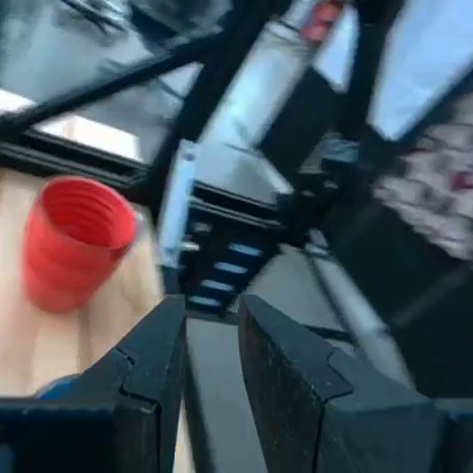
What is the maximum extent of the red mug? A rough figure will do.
0.12 meters
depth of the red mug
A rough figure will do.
0.32 meters
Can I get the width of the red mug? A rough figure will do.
0.08 meters
